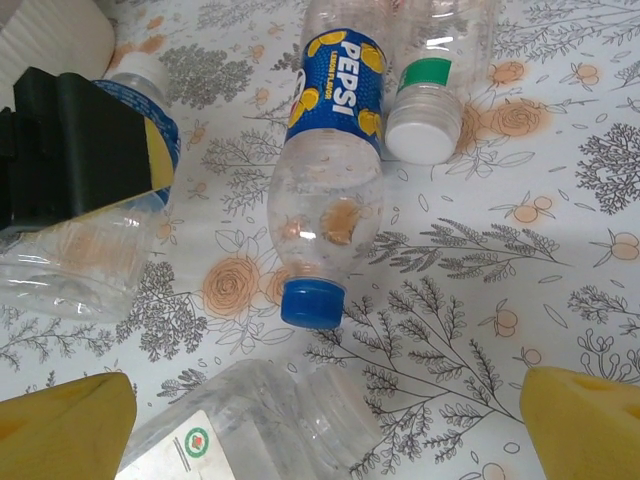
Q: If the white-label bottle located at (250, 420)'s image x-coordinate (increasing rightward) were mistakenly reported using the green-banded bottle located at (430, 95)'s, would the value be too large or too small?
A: Too large
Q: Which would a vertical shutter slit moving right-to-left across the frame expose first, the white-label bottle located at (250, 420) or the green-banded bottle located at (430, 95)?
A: The green-banded bottle
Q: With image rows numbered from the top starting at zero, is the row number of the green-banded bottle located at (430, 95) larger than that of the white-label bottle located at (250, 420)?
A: No
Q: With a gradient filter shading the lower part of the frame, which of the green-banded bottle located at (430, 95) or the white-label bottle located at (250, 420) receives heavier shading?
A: The white-label bottle
